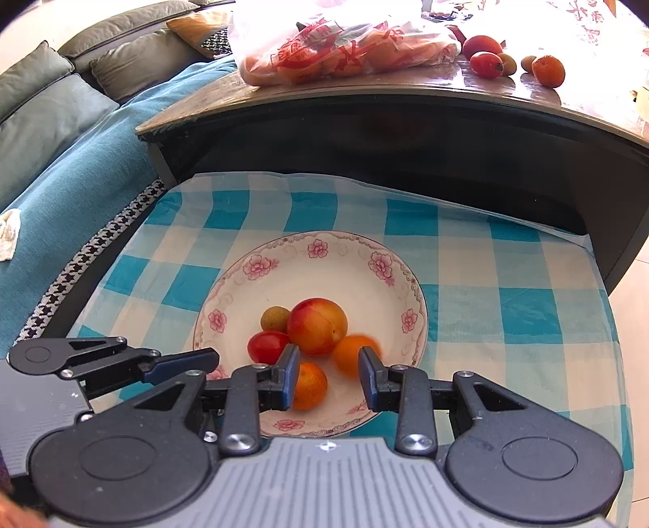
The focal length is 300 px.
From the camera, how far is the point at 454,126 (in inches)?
8.94

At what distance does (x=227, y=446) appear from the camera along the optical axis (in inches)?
2.16

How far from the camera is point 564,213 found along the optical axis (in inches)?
9.51

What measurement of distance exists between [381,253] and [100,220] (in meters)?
0.375

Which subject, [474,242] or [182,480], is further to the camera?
[474,242]

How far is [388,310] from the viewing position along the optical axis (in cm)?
24.0

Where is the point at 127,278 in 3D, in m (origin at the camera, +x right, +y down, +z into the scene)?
(-0.256, -0.006, 0.327)

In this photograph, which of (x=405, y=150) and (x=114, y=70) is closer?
(x=405, y=150)

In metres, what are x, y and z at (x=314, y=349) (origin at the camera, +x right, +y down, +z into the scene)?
(-0.009, 0.047, 0.210)

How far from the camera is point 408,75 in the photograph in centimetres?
22.1

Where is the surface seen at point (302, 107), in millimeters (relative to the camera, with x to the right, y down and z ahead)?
(-23, -162, 246)

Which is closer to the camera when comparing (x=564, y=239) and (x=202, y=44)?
(x=564, y=239)

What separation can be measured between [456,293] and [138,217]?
44.3 centimetres

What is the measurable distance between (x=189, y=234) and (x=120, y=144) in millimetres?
203

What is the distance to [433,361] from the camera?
21.8 cm

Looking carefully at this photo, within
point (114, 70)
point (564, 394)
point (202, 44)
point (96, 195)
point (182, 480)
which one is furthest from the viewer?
point (202, 44)

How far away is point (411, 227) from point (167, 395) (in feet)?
0.915

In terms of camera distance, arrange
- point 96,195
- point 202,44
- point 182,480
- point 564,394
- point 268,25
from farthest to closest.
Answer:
point 202,44 → point 96,195 → point 268,25 → point 564,394 → point 182,480

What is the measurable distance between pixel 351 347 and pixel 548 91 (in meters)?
0.298

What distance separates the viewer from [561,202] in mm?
236

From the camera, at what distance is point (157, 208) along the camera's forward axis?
39.2cm

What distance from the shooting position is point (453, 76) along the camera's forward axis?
214mm

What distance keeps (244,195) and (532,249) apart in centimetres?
33.9
